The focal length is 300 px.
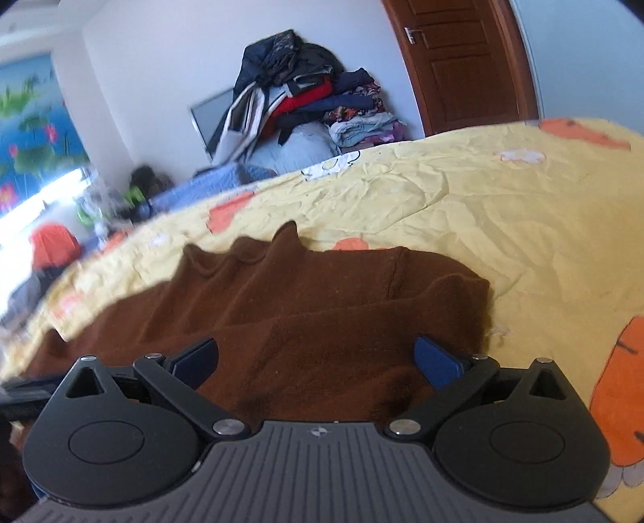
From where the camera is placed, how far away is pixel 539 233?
0.536 ft

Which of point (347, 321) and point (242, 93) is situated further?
point (242, 93)

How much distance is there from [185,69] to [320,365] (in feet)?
8.380

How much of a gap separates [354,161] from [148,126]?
252.1cm

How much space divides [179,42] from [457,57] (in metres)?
2.112

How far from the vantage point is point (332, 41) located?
5.366 feet

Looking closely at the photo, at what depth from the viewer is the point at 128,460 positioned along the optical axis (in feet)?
0.126

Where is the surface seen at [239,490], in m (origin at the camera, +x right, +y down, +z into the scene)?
(-0.013, 0.036, 0.038)

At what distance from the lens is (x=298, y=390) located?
0.438 ft

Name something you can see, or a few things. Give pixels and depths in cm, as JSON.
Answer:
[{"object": "sweater", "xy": [322, 314], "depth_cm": 16.7}, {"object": "yellow quilt", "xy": [503, 209], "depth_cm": 20.2}]

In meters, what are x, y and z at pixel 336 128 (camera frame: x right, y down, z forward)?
(0.097, -0.842, 1.671)

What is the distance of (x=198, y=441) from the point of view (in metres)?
0.050

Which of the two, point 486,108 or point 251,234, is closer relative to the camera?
point 251,234

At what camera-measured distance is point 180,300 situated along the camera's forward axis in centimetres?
25.3

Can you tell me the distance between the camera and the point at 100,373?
2.59 inches

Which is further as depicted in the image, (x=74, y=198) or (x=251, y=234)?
(x=74, y=198)

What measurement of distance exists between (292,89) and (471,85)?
4.247 ft

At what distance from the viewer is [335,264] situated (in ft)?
0.698
